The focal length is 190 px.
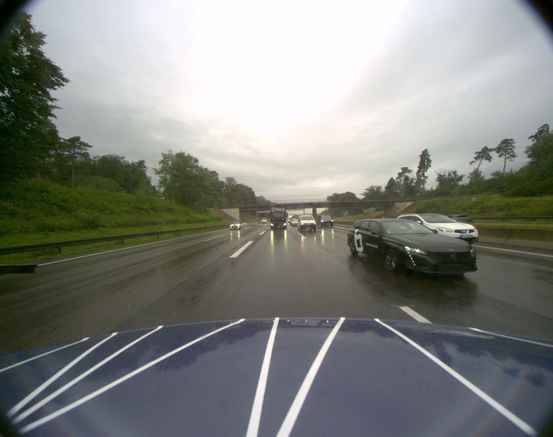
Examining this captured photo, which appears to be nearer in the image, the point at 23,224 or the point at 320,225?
the point at 23,224

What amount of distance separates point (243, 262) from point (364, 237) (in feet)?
14.9

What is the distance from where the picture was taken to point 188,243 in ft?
47.0

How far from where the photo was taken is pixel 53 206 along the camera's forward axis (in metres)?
15.4

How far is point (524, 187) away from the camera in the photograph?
3582 cm

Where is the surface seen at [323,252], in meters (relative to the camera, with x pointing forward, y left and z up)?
(9.31, -2.19, -1.50)

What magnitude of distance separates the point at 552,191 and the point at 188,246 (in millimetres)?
55784

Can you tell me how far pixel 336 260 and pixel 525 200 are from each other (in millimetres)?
43109

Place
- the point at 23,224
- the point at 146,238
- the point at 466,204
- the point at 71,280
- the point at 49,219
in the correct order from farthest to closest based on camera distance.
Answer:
the point at 466,204 → the point at 146,238 → the point at 49,219 → the point at 23,224 → the point at 71,280

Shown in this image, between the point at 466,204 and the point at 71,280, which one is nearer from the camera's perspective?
the point at 71,280

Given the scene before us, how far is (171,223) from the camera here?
25556mm

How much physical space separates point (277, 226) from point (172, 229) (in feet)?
46.3

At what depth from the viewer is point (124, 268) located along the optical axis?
723 centimetres

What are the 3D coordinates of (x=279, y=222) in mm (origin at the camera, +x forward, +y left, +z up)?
(30007, -348, -265)

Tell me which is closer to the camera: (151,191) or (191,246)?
(191,246)

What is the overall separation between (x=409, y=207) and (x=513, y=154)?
51.1 m

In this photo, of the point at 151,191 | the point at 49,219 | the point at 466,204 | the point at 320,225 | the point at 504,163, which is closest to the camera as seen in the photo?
the point at 49,219

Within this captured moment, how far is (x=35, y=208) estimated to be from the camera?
46.0 ft

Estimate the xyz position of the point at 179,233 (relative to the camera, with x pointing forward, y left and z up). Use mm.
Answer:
(22099, 11099, -1439)

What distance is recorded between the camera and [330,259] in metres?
7.58

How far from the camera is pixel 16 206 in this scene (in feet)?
44.6

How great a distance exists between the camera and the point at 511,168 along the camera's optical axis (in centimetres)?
5991

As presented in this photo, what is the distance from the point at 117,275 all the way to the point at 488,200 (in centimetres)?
6124
